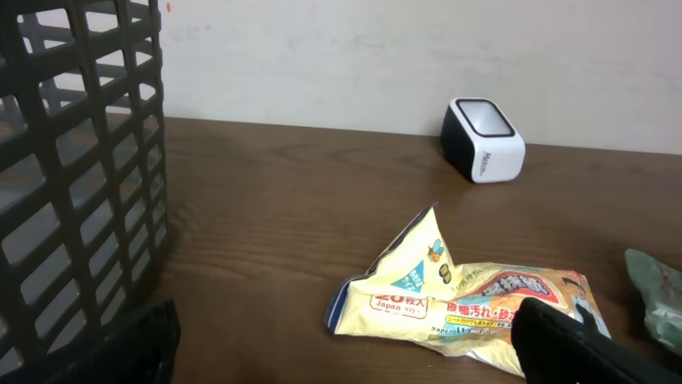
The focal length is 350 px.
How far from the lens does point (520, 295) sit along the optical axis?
0.241 m

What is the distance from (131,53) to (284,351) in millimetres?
214

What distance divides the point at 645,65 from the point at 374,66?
463 millimetres

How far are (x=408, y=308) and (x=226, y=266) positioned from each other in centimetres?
16.9

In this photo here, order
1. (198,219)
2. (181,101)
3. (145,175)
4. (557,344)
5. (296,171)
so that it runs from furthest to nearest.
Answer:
(181,101), (296,171), (198,219), (145,175), (557,344)

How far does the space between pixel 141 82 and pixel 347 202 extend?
0.876ft

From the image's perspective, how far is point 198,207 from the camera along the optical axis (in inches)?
15.18

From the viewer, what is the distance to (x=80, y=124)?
163mm

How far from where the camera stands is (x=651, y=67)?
58.8cm

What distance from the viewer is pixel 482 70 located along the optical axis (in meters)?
0.574

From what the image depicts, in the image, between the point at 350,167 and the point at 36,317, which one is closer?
the point at 36,317

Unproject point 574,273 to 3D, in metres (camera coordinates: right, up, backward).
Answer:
(0.207, -0.072, -0.307)

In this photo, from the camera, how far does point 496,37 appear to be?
1.796ft

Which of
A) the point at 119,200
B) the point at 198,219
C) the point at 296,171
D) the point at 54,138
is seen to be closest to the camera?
the point at 54,138

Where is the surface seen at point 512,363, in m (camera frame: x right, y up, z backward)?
(0.124, -0.124, -0.249)

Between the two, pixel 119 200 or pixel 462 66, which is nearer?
pixel 119 200

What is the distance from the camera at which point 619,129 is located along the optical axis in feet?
2.131

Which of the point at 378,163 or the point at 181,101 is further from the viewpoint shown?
the point at 181,101

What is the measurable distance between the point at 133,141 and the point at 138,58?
0.048 m

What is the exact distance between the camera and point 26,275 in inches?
5.22

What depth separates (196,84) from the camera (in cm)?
55.6

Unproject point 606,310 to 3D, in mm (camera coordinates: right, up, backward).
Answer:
(251, -112, -325)

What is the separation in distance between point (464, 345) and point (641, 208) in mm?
433
